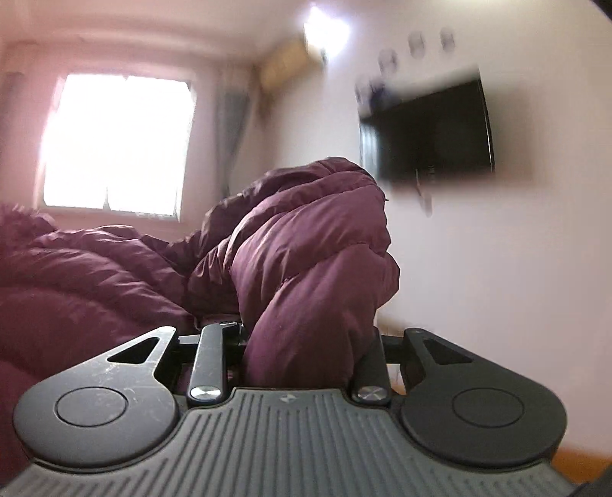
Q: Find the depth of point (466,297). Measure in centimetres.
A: roughly 92.9 cm
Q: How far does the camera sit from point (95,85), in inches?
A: roughly 60.9 in
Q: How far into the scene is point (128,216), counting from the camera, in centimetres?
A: roughly 188.7 cm
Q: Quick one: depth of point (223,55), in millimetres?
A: roughly 1904 mm
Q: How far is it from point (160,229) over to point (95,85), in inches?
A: roughly 57.9 in
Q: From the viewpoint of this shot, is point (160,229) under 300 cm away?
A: yes
